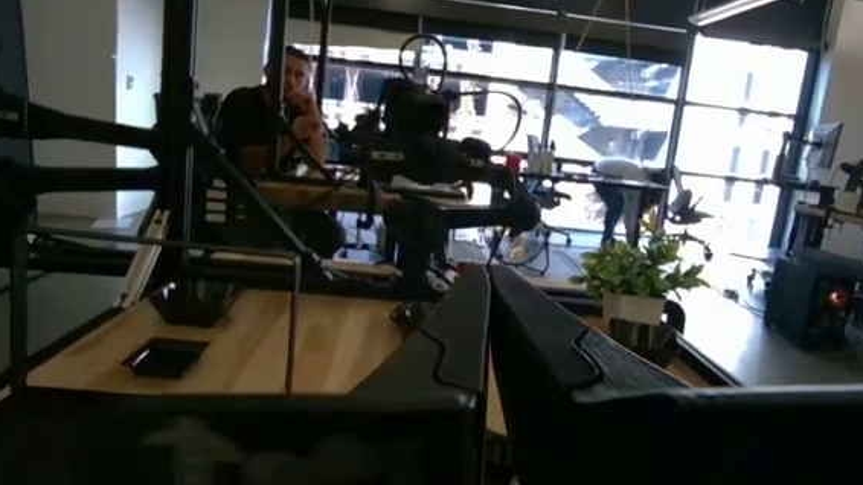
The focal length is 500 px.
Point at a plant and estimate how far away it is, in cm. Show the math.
Location: (625, 270)
Endpoints: (627, 244), (643, 297)
Size in pixels = √((643 - 627)² + (297 - 244)²) = 55 px
Actual size ≈ 7.7 cm
Distance = focal length × actual size / size in pixels = 500 × 7.7 / 55 = 70.0 cm
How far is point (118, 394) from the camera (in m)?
0.442
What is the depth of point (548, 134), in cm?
457.1
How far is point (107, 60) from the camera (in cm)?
326.8
